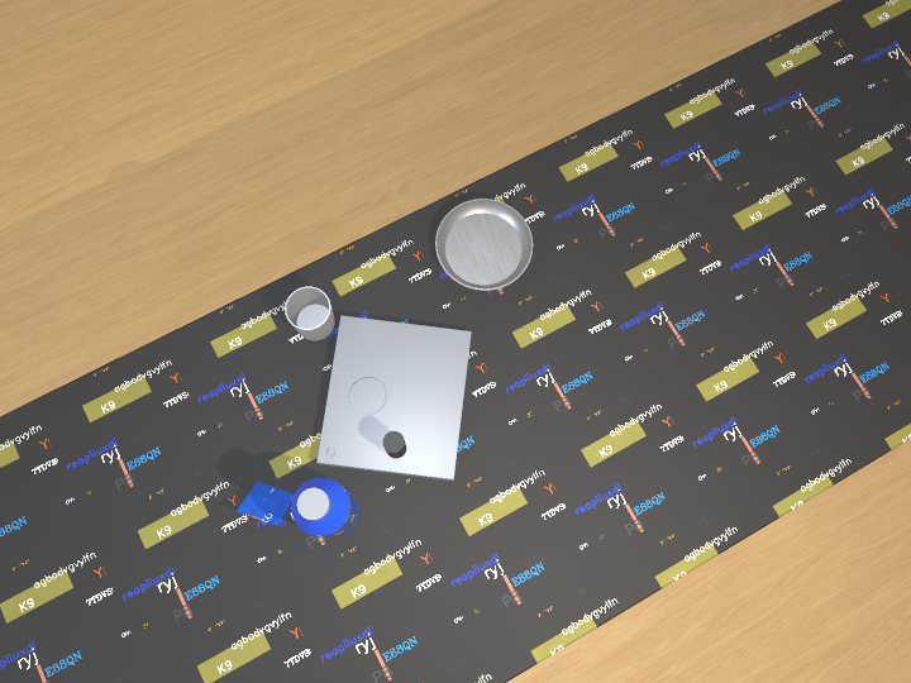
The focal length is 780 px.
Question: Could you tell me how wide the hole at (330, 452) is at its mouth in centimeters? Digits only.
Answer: 1.0

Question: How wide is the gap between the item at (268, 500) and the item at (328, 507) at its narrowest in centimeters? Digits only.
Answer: 1.7

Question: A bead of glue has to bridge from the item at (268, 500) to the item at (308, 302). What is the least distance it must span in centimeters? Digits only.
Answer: 17.4

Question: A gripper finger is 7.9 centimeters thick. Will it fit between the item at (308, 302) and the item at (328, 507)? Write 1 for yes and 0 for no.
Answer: 1

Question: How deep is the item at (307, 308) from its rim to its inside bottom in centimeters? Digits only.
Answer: 5.6

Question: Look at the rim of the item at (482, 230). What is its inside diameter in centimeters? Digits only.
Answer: 11.5

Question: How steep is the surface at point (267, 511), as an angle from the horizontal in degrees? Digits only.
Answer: 48

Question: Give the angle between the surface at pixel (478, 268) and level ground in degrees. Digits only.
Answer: 0

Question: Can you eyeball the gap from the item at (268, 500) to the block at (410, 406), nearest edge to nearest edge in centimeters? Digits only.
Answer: 4.2

